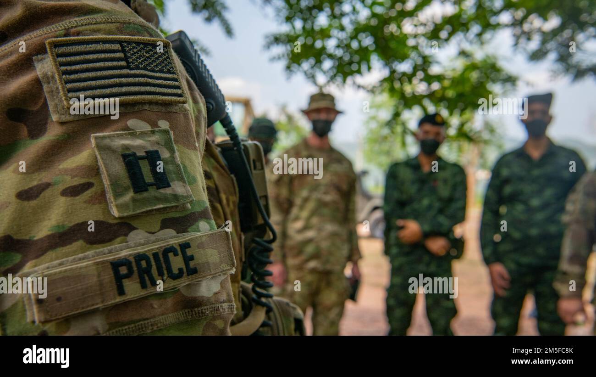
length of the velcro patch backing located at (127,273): 12.1 cm
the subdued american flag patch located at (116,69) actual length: 8.0 cm
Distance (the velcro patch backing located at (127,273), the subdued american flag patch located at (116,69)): 12.6 cm
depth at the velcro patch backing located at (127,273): 33.5 cm
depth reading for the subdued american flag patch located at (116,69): 36.3 cm
